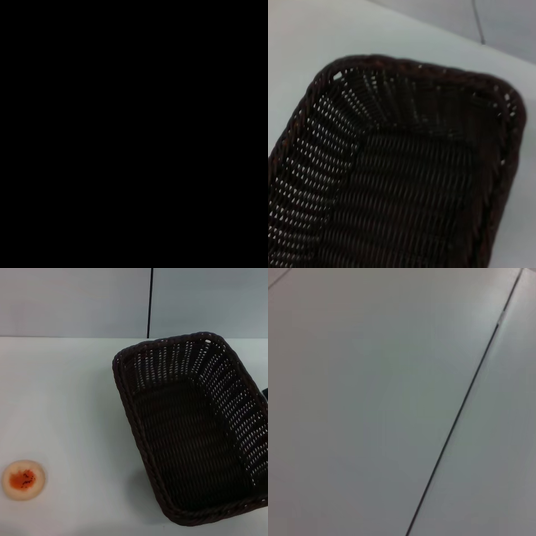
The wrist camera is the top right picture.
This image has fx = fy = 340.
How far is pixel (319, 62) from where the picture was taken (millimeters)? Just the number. 473
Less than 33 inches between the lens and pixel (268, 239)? Yes.
